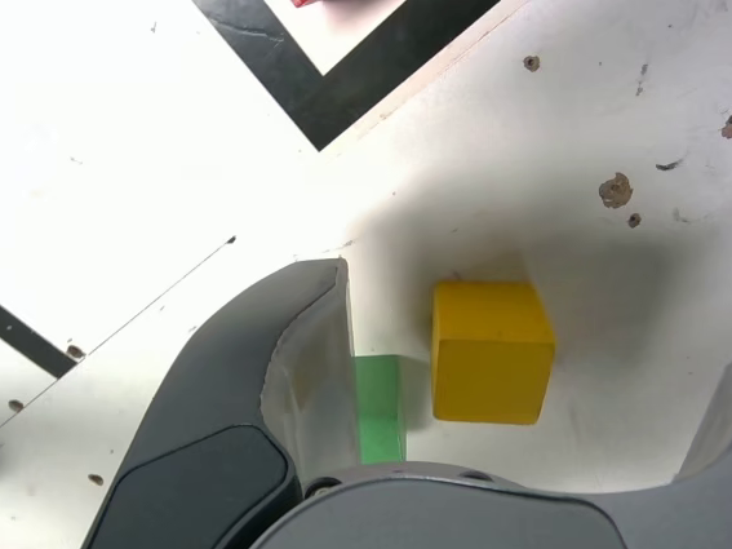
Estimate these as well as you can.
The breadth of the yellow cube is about 40mm.
